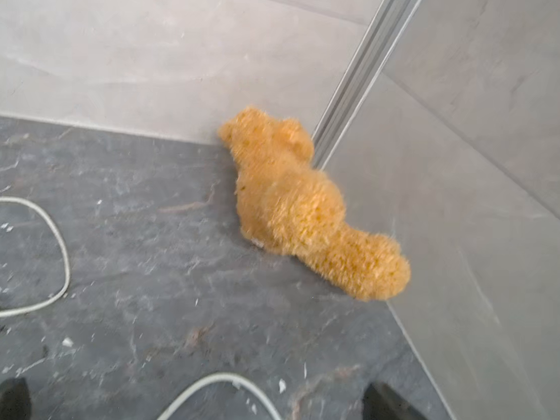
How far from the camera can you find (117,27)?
437mm

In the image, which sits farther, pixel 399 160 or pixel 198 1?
pixel 399 160

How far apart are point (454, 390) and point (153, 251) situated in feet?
1.224

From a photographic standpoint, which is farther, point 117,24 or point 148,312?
point 117,24

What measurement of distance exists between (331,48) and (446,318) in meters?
0.402

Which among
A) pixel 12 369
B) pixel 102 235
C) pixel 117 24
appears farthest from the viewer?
pixel 117 24

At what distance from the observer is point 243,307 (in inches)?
15.16

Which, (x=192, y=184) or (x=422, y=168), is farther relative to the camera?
(x=422, y=168)

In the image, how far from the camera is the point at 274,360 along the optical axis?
35.8 centimetres

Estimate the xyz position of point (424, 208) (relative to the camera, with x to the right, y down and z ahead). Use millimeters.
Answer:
(191, -3, 536)

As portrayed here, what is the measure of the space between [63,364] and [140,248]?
14.3 centimetres

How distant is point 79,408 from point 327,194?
0.262 m

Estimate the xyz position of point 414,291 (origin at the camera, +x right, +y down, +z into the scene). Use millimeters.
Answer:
(171, 102, 517)

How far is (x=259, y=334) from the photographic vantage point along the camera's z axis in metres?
0.371

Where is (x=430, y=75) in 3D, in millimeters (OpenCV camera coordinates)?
(201, -177, 537)

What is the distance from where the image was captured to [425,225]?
53.2 centimetres

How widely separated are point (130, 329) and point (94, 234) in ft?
0.396

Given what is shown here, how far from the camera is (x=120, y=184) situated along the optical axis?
43.2 cm

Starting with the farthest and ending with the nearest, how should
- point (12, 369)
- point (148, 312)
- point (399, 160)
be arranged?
point (399, 160) → point (148, 312) → point (12, 369)

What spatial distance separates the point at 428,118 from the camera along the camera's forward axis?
0.538m

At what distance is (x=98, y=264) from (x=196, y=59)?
330 millimetres

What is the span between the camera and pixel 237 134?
0.415 m

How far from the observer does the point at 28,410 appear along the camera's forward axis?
0.073 meters
